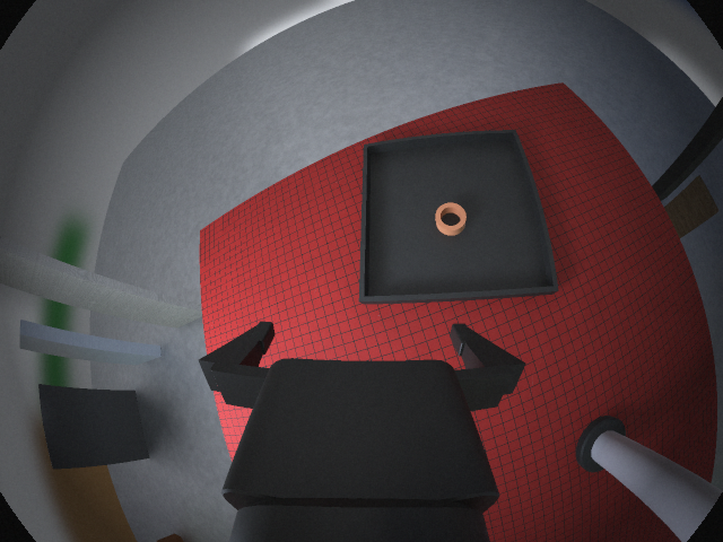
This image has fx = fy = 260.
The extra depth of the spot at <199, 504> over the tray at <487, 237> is 0.78 metres.
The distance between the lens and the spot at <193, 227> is 1.81 metres.
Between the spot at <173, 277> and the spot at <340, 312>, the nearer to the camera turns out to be the spot at <340, 312>.
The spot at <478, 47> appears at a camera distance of 1.49 metres.
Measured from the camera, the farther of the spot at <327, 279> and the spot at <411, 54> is the spot at <411, 54>.
